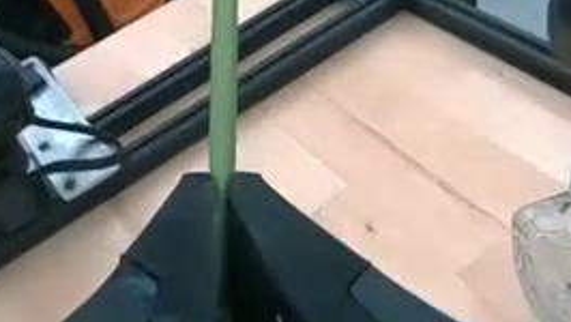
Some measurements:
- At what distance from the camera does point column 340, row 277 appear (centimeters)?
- Approximately 7.5 centimeters.
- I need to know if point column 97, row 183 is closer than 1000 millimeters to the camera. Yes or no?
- yes
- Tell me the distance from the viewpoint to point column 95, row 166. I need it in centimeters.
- 50.8 centimeters from the camera.
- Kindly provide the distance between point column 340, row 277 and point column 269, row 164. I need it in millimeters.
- Around 444 millimeters.
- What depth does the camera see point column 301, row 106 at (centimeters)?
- Roughly 55.2 centimeters.
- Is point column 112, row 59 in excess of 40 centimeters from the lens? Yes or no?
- yes
